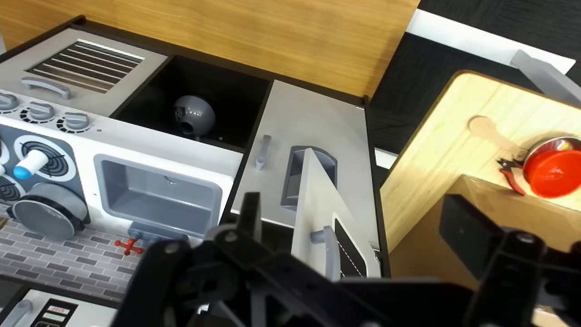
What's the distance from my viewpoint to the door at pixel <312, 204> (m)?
Roughly 0.389 m.
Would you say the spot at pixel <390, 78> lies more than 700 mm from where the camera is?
yes
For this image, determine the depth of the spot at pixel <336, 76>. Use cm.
It's roughly 102.1 cm from the lens.
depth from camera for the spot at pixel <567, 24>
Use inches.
The camera is 45.9 in from the spot at pixel <567, 24>.
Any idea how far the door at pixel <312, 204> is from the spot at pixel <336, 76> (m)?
It's about 0.718 m.
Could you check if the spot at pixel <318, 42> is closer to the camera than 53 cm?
no
